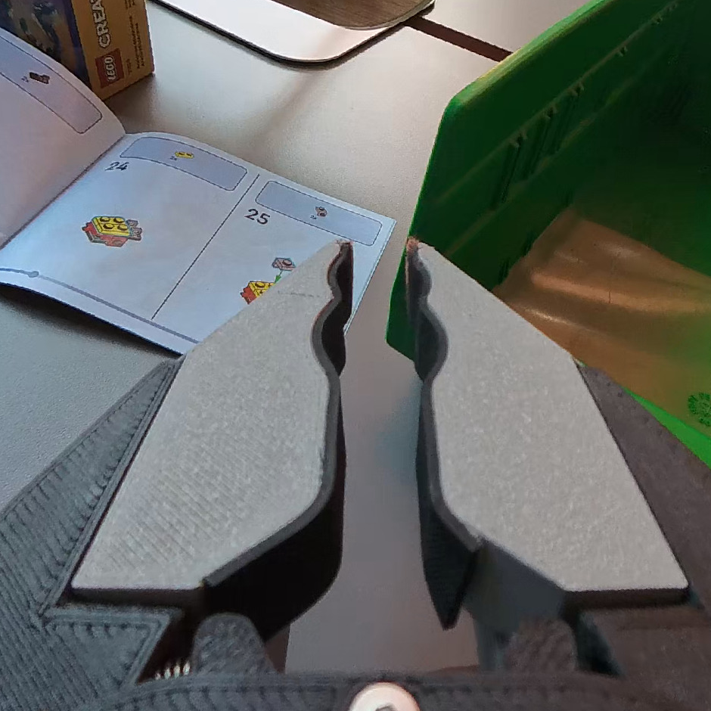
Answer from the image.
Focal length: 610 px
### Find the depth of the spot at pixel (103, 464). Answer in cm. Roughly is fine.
8 cm.

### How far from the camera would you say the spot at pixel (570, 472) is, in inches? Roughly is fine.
3 in.

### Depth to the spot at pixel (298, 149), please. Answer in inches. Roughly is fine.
11 in.

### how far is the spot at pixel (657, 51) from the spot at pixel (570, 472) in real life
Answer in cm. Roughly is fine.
29 cm.

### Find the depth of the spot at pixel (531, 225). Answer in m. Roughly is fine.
0.25 m.

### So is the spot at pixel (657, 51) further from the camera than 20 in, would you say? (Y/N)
N.

